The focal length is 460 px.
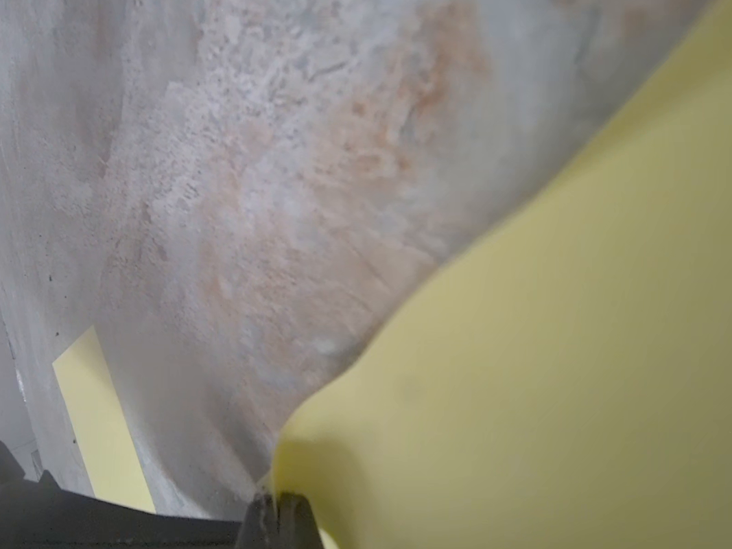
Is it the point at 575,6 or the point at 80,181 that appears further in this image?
the point at 80,181

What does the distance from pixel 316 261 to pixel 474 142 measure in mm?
38

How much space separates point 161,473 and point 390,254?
170 millimetres

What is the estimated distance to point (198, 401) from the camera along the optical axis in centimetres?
14.7

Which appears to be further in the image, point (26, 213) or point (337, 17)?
point (26, 213)

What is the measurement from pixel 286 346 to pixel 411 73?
62mm

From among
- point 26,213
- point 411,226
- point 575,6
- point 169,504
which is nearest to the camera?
point 575,6

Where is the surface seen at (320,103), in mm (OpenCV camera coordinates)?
(-9, -28, 79)

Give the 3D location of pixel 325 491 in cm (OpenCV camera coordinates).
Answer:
(-1.0, 4.6, 10.8)

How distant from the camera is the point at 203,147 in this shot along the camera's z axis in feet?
0.350

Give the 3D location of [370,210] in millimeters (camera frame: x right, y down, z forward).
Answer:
(0, -10, 79)

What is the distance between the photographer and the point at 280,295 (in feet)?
0.333

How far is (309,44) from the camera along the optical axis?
77 millimetres

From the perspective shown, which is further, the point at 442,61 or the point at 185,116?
the point at 185,116

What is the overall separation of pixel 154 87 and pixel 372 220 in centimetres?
7.9

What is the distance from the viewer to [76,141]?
0.547ft

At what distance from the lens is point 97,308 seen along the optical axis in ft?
0.661

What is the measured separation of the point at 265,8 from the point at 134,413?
0.597 feet

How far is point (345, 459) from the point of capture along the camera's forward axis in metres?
0.100

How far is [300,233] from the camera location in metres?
0.092

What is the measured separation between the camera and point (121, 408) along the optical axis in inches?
8.34

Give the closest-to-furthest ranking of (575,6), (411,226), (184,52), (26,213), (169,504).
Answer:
(575,6)
(411,226)
(184,52)
(169,504)
(26,213)
